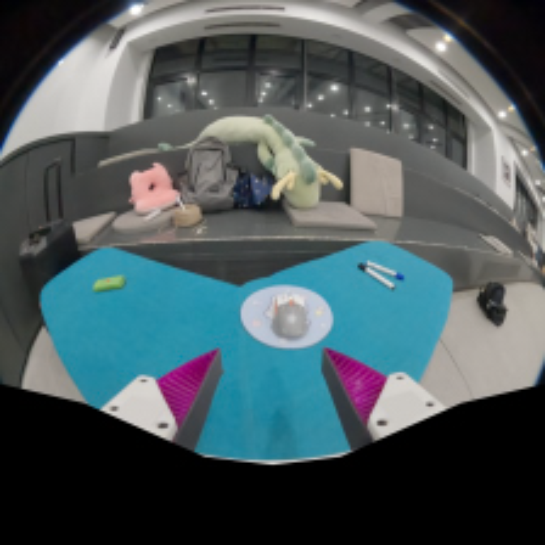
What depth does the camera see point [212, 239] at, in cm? 82.3
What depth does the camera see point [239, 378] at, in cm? 31.4
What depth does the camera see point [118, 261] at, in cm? 62.5
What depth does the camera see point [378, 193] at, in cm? 130.6
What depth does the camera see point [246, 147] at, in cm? 114.1
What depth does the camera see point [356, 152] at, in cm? 120.2
